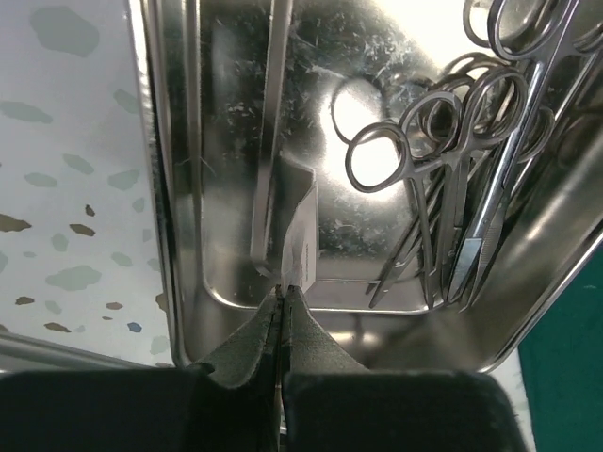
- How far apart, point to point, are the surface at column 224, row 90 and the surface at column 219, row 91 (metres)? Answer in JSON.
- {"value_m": 0.002}
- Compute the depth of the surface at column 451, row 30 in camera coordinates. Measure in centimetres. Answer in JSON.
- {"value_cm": 12.4}
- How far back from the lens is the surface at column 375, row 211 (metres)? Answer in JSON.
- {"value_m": 0.171}
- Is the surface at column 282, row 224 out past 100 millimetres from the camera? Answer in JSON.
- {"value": true}
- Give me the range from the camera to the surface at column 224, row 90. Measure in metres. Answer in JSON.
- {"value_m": 0.131}
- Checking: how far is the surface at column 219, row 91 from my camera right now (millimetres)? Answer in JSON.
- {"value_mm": 131}
